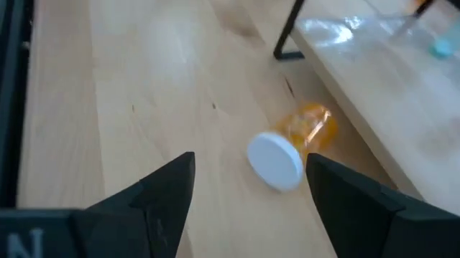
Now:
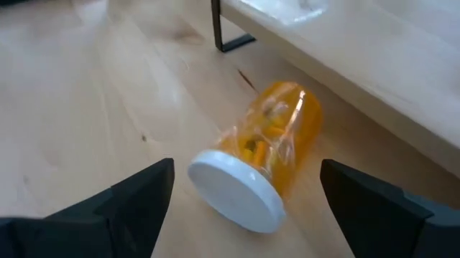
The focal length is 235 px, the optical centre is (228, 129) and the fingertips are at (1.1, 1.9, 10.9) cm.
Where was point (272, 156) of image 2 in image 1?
[305, 148]
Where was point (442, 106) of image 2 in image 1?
[407, 151]
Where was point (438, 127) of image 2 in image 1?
[401, 162]
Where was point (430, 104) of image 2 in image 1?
[401, 147]
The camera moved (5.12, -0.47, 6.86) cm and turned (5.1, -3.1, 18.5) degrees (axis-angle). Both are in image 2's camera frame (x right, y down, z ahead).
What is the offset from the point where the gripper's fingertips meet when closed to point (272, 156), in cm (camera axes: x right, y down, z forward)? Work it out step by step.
In image 1: (305, 148)
Lens distortion: small
Corrected for the turn = (305, 148) rotated by (-5.1, 3.1, -18.5) degrees = (325, 141)
Parallax in x = 325 - 272 = 53 px
Pixels from centre = 325 - 228 = 97 px
Depth = (focal length * move right - pixels from centre * move ahead) / parallax = (235 * 5.12 - 97 * 6.86) / 53 = (1203.2 - 665.42) / 53 = 537.78 / 53 = 10.1 cm
Right of the camera = (x - centre x) * depth / focal length = (272 - 228) * 10.1 / 235 = 1.9 cm
Down from the camera = (y - centre y) * depth / focal length = (156 - 129) * 10.1 / 235 = 1.2 cm
From the fingertips = (right, down, depth) - fingertips = (1.9, 1.2, 10.1) - (1.1, 1.9, 10.9) = (0.8, -0.7, -0.8) cm
Would closing now pinch that exact spot? yes
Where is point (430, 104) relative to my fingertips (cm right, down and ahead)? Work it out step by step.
In image 1: (401, 147)
Lens distortion: small
Corrected for the turn = (401, 147) rotated by (-5.1, 3.1, -18.5) degrees = (421, 108)
Parallax in x = 421 - 430 = -9 px, too small to triangulate
Depth by eye ~ 10.2 cm
Right of the camera = (x - centre x) * depth / focal length = (430 - 228) * 10.2 / 235 = 8.8 cm
Down from the camera = (y - centre y) * depth / focal length = (104 - 129) * 10.2 / 235 = -1.1 cm
From the fingertips = (right, down, depth) - fingertips = (8.8, -1.1, 10.2) - (1.1, 1.9, 10.9) = (7.7, -3.0, -0.7) cm
Would closing now pinch that exact spot? no
